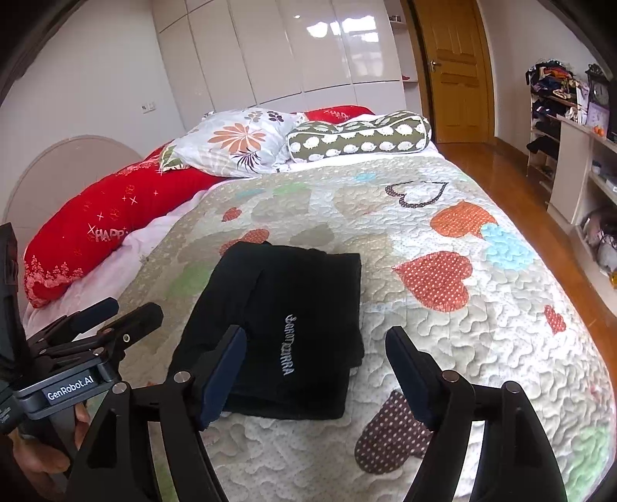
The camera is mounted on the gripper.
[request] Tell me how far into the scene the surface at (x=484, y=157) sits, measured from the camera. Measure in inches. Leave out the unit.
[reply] 68.8
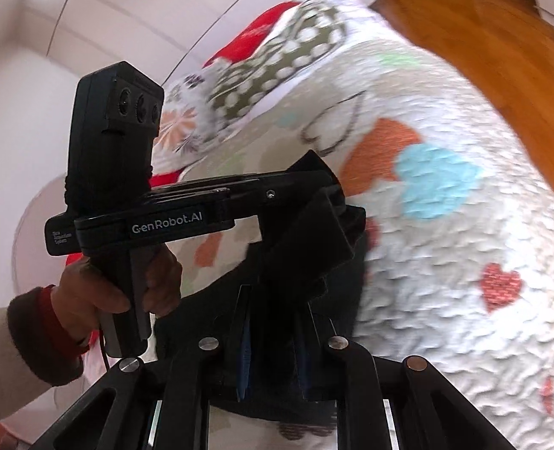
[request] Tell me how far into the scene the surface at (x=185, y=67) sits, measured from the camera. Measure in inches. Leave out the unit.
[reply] 73.0
